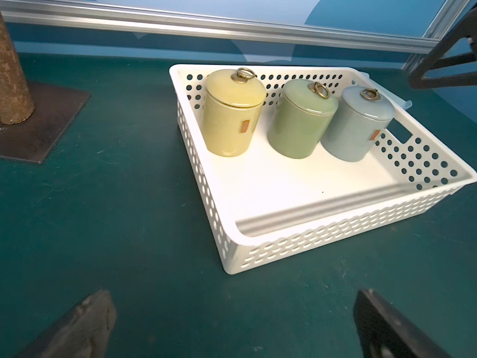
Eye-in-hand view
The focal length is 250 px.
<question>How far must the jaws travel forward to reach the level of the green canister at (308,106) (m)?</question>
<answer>about 0.246 metres</answer>
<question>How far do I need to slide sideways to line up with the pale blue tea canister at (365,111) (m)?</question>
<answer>right: 0.179 metres</answer>
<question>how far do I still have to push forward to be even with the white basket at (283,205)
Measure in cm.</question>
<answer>about 18.8 centimetres</answer>
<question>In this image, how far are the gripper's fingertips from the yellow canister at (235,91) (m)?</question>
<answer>about 0.236 metres</answer>
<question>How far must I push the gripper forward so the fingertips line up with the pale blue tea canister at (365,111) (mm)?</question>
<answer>about 266 millimetres</answer>
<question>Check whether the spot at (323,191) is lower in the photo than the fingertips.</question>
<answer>no</answer>
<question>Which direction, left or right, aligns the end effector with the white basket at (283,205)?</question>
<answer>right</answer>
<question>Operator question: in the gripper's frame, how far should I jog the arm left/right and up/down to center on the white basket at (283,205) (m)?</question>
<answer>right: 0.060 metres; down: 0.108 metres</answer>
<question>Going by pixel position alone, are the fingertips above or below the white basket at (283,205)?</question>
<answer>below</answer>
